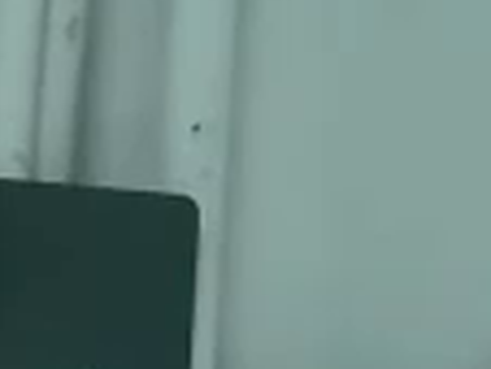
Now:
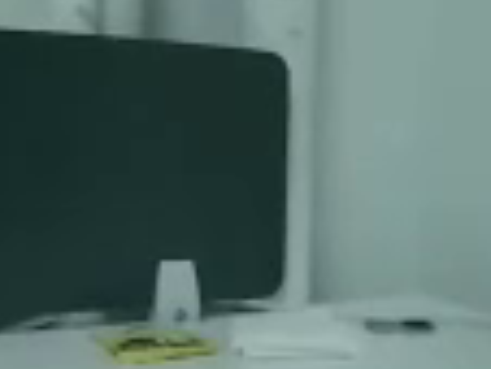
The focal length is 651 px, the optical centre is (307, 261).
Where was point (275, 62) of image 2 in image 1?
[189, 205]
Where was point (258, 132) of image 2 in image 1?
[171, 266]
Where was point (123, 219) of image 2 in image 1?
[48, 340]
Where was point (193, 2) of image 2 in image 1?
[118, 141]
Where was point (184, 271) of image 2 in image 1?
out of view
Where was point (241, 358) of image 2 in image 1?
out of view
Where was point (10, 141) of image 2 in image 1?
out of view
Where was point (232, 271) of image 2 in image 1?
out of view
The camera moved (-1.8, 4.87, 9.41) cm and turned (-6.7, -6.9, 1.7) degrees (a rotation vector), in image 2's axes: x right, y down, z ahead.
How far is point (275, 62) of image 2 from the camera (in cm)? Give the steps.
In image 1: (189, 205)
Lens distortion: too large to triangulate
Estimated depth ≈ 60.4 cm
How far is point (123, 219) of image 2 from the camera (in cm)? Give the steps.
In image 1: (48, 340)
Lens distortion: too large to triangulate
Estimated depth ≈ 55.9 cm
